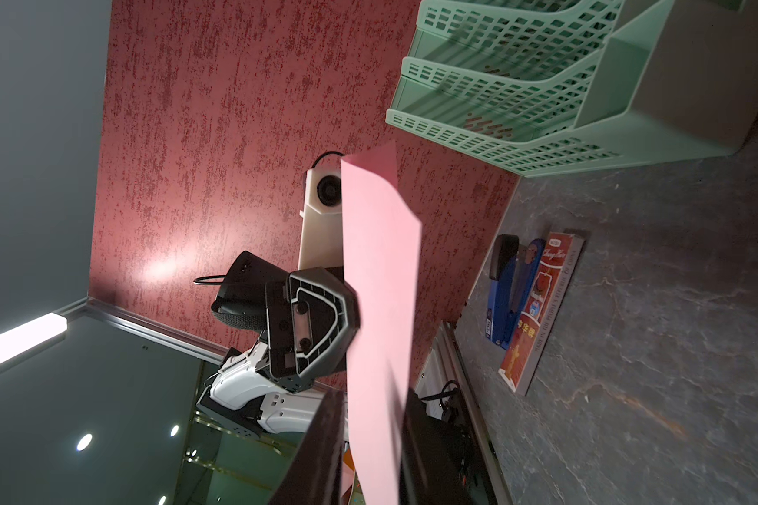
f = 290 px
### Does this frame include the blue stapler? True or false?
True

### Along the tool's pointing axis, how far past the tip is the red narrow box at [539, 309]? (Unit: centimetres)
Something like 22.9 cm.

